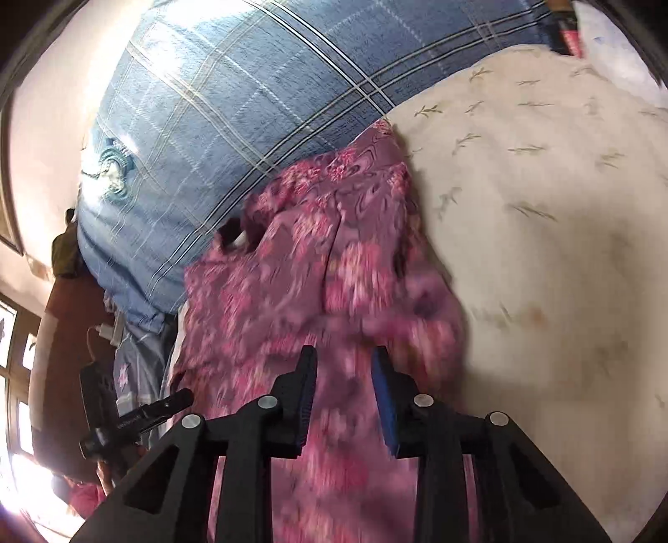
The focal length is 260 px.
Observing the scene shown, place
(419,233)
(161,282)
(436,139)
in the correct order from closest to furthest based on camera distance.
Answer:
1. (419,233)
2. (436,139)
3. (161,282)

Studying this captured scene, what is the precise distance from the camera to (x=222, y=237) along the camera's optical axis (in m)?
0.344

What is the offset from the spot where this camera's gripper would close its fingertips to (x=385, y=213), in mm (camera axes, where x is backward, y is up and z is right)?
(-19, 79, 28)

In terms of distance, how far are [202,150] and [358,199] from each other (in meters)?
0.256

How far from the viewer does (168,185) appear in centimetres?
32.4

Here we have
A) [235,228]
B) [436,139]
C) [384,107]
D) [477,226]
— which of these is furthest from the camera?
[235,228]

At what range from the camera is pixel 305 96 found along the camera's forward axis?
0.741 ft

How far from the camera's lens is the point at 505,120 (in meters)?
0.120

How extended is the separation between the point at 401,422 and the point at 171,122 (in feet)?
1.342

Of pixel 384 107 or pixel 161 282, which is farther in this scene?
pixel 161 282

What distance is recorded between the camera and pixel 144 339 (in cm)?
56.9

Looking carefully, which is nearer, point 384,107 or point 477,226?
point 477,226

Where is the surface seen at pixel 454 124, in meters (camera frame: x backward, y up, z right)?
(-0.152, 0.121, 0.089)

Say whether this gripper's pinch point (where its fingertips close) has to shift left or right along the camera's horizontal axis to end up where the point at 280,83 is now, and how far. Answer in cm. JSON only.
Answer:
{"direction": "left", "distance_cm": 6.5}

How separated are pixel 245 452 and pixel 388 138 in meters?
0.232

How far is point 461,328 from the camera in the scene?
105 millimetres

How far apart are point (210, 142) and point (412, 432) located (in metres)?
0.368

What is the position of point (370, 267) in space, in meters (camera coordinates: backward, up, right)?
(-0.141, 0.009, 0.018)

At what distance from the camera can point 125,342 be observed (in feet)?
1.859

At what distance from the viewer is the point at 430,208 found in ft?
0.476

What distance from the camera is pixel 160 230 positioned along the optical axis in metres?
0.390

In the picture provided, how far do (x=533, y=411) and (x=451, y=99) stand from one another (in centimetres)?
23.0

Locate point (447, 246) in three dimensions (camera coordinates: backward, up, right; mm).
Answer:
(-126, 20, 58)

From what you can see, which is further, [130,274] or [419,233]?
[130,274]

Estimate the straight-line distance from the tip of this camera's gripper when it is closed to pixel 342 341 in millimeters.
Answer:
8

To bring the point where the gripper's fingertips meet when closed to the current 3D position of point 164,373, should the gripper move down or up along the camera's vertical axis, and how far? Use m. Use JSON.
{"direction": "down", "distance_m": 0.188}

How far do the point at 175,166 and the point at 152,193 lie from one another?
8.5cm
